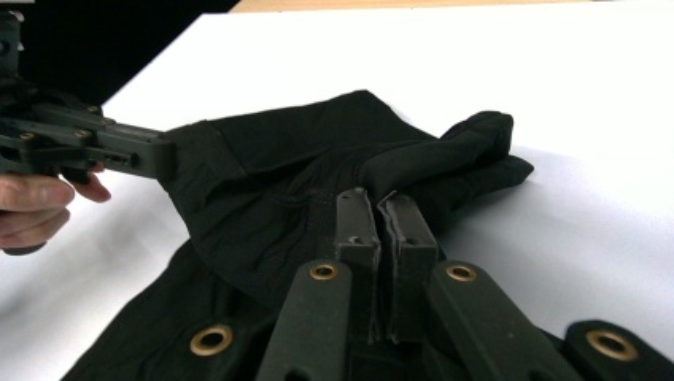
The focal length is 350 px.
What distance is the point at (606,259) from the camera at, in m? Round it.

0.15 m

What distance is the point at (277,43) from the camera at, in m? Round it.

0.41 m

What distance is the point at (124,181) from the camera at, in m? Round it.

0.36 m

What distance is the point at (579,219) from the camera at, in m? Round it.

0.16 m

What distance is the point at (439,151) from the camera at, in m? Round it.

0.14 m

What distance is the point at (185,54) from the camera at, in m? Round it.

0.51 m

